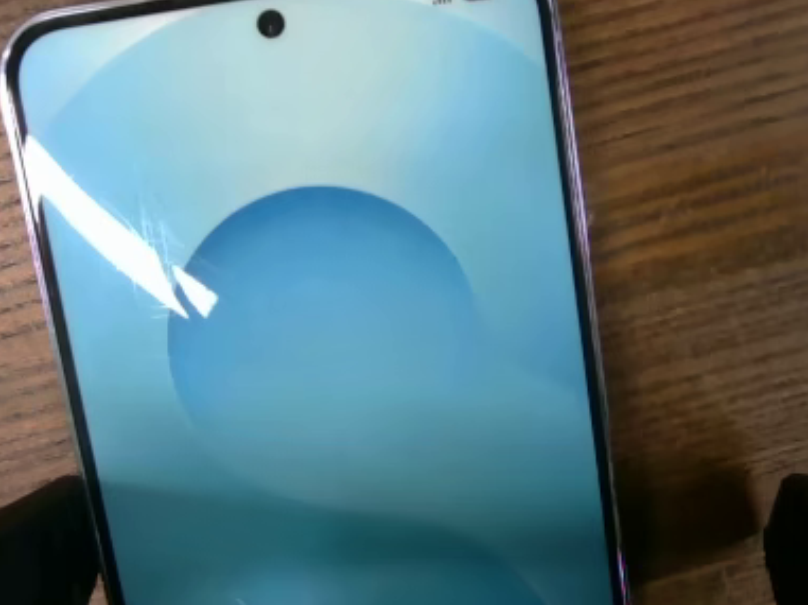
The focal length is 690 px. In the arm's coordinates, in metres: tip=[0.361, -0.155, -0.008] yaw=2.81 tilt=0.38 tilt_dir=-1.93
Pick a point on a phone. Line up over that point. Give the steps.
Phone: at (295, 139)
Spot straight below the gripper: (433, 512)
Gap right in the picture ≈ -0.019 m
Gap up in the picture ≈ 0.051 m
Picture right, in the arm's axes = (cos(yaw), sin(yaw)) = (cos(2.81), sin(2.81)) = (-0.946, 0.326)
Picture up, in the arm's axes = (-sin(yaw), cos(yaw)) = (-0.326, -0.946)
Move = gap right × picture right + gap up × picture up = -0.019 × (-0.946, 0.326) + 0.051 × (-0.326, -0.946) = (0.001, -0.054) m
Target = tip + move = (0.361, -0.155) + (0.001, -0.054) = (0.362, -0.209) m
Distance to move = √(0.001² + (-0.054)²) = 0.054 m
Already lined up (within 0.02 m)? 0.054 ≥ 0.02, so no
